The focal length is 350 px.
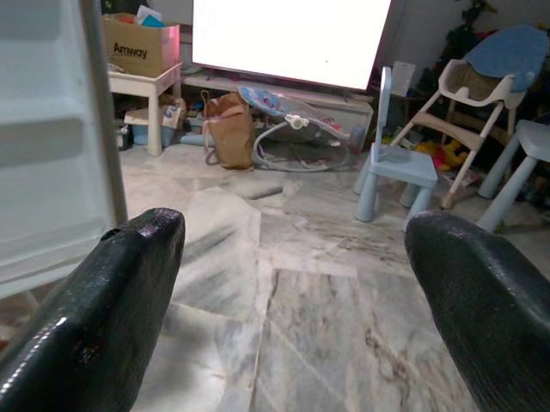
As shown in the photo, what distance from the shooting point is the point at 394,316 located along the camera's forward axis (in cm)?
112.3

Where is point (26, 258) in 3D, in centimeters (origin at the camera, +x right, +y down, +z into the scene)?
(-47.0, 10.7, 65.6)

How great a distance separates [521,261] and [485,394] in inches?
1.14

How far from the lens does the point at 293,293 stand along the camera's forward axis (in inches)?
45.07

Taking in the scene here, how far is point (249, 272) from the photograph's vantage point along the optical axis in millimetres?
1196

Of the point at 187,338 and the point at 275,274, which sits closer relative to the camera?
the point at 187,338

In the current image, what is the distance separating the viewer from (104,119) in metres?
0.623

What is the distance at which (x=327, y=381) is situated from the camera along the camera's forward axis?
0.910 meters

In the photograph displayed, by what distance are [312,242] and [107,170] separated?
881mm

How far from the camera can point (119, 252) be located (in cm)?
7.0

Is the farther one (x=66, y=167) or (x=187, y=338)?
(x=187, y=338)

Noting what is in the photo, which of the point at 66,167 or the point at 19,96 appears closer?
the point at 19,96

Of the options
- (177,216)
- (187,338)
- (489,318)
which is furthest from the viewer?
(187,338)

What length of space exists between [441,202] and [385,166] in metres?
0.559

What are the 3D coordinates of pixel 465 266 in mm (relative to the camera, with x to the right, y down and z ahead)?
(41, 14, 75)

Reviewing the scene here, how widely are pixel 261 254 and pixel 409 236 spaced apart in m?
1.192

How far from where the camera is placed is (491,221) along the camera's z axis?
5.159ft

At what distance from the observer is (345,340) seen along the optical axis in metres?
1.022

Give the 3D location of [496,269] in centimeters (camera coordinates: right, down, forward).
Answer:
(4.3, 1.3, 6.7)

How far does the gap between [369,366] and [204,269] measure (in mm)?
594

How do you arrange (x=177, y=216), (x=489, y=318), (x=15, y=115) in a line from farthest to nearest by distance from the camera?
(x=15, y=115) > (x=177, y=216) > (x=489, y=318)

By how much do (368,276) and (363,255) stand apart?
4.48 inches

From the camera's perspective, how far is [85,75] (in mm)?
565
